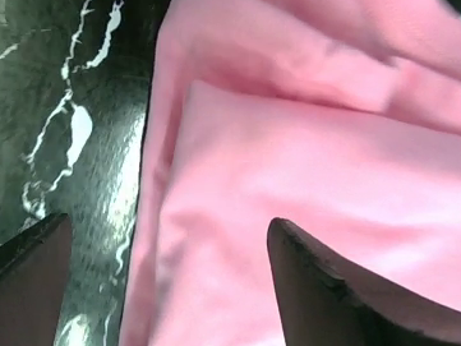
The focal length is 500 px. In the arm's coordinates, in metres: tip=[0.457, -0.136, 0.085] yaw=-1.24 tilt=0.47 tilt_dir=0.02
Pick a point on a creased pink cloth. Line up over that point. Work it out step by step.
Creased pink cloth: at (328, 98)
Spot straight below the gripper: (149, 158)
Error right in the image ~ 0.065 m
Error up in the image ~ 0.027 m
Image right, in the arm's axes = (cos(yaw), sin(yaw)) = (cos(-1.24), sin(-1.24)) = (0.325, -0.946)
Image up, in the arm's axes = (-sin(yaw), cos(yaw)) = (0.946, 0.325)
Move = error right * image right + error up * image up = 0.065 * (0.325, -0.946) + 0.027 * (0.946, 0.325) = (0.047, -0.053) m
New position = tip + move = (0.457, -0.136) + (0.047, -0.053) = (0.504, -0.189) m
Length of the move = sqrt(0.047**2 + (-0.053)**2) = 0.071 m
Lined up to begin with (within 0.02 m)? 0.071 >= 0.02, so no
